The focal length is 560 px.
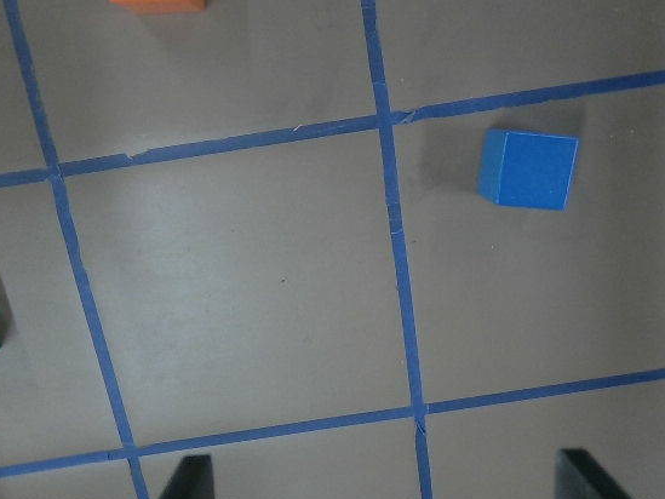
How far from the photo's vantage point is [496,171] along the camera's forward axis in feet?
1.257

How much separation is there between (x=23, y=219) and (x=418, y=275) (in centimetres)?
30.2

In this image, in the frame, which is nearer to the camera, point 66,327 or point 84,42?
point 84,42

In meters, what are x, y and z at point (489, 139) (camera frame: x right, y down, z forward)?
(0.113, -0.079, 0.407)

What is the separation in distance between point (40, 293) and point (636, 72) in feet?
1.563

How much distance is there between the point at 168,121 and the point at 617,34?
0.326 metres

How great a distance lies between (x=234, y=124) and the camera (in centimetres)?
41.1

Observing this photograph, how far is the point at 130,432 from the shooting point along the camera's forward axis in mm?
470

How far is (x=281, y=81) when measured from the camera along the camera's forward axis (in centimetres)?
40.4

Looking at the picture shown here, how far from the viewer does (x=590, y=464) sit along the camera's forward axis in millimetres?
131

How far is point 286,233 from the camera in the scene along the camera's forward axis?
0.431 m

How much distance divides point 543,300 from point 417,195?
0.442 feet

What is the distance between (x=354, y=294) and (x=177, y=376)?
15.9 cm

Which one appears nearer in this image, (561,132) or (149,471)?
(561,132)

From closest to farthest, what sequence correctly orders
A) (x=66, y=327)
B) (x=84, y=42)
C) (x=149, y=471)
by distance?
(x=84, y=42)
(x=66, y=327)
(x=149, y=471)

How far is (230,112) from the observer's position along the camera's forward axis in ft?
1.341

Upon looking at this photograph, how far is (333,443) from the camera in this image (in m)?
0.476

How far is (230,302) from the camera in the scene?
44.4 centimetres

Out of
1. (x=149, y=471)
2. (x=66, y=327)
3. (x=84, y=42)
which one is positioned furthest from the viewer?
(x=149, y=471)

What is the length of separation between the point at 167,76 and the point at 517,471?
1.409 feet

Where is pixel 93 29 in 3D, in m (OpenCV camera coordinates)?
(-0.165, -0.152, 0.394)

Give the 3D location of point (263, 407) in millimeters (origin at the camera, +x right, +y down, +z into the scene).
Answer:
(-57, 132, 467)
